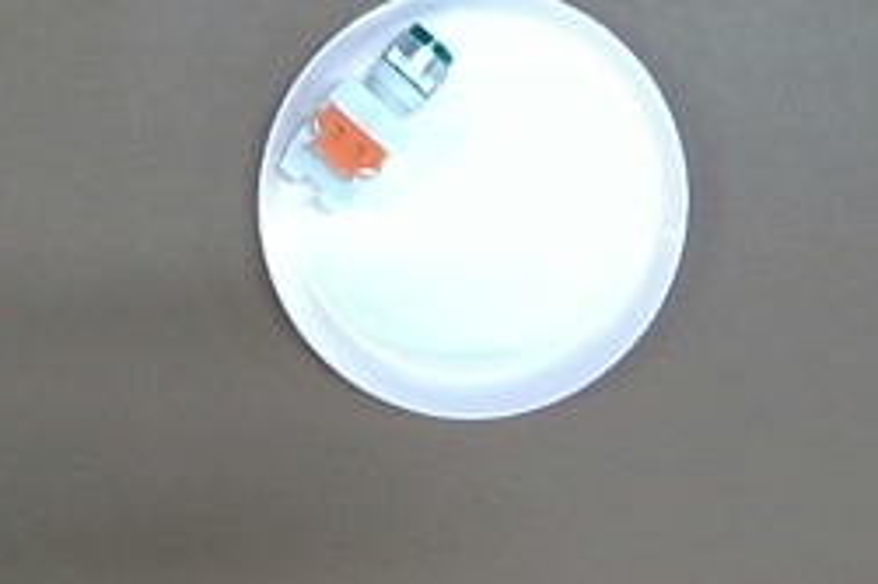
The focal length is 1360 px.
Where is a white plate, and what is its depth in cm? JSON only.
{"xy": [505, 257], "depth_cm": 60.2}
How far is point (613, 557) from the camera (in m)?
0.64
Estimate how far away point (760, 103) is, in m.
0.59
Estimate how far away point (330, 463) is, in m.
0.62
